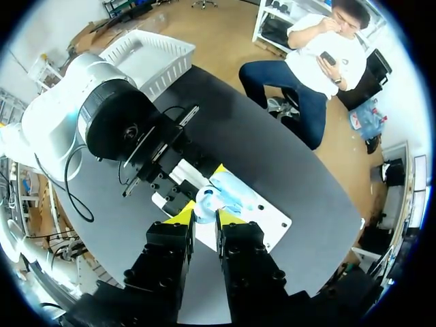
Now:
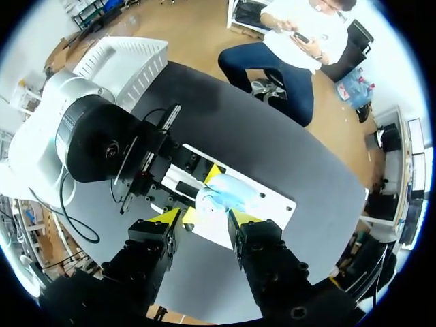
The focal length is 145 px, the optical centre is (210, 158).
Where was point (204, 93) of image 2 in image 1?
[221, 101]
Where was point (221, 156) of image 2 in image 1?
[226, 163]
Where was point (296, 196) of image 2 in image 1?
[292, 214]
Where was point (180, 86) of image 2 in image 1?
[200, 91]
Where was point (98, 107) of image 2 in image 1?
[126, 91]
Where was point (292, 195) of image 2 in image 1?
[289, 212]
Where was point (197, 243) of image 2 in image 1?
hidden
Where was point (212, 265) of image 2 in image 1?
[199, 267]
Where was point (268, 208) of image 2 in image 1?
[264, 220]
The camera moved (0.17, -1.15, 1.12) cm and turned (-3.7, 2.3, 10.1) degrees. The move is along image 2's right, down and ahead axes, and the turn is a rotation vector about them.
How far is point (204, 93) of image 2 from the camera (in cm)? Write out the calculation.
Same point in image 1: (221, 101)
Lens distortion: too large to triangulate
Depth by eye ≈ 32.2 cm
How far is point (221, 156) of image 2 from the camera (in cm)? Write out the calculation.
Same point in image 1: (226, 163)
Lens distortion: small
With the camera's turn undone = (226, 163) rotated by (3.7, -2.3, -10.1) degrees = (220, 151)
Shift in y = 151 − 156 = -5 px, too small to triangulate
Depth by eye ≈ 30.6 cm
